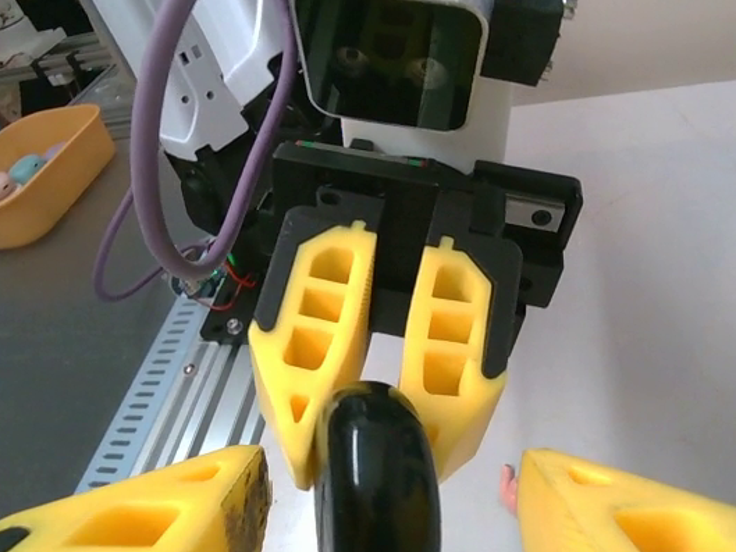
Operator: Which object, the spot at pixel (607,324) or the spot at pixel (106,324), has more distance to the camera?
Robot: Farther: the spot at pixel (106,324)
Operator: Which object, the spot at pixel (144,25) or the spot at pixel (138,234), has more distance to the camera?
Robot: Farther: the spot at pixel (138,234)
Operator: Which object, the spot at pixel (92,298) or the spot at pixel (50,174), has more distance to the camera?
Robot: Farther: the spot at pixel (50,174)
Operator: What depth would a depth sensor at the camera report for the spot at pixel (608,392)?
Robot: It's about 354 millimetres away.
